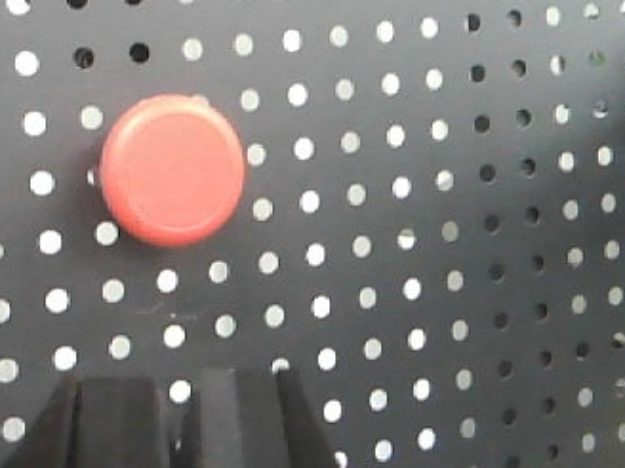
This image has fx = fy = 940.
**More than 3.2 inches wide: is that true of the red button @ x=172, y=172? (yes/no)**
No

